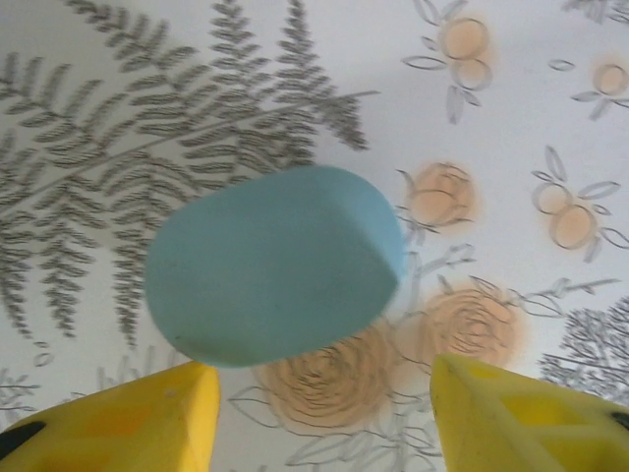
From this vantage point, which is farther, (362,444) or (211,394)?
(362,444)

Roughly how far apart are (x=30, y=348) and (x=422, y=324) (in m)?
0.113

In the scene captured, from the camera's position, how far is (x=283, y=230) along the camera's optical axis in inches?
3.15

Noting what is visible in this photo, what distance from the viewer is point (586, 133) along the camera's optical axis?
107 mm

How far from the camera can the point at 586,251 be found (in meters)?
0.108

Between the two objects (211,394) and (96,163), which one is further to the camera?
(96,163)

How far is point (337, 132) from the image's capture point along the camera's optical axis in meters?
0.107

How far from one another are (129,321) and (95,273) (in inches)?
0.65

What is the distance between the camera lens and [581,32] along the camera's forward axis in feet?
0.348

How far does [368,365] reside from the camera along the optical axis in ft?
0.359

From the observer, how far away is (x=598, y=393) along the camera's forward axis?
10.9cm

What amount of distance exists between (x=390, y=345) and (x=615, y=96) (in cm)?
9.5

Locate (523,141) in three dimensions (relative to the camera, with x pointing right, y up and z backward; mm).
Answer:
(58, 27, -107)

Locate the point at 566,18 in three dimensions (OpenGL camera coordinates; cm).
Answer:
(7.0, 6.1, -10.6)

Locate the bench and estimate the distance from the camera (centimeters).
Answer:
[550, 118], 10.7 centimeters

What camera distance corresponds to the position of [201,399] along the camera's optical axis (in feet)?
0.265

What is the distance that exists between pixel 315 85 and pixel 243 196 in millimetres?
44

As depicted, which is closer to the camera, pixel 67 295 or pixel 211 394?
pixel 211 394
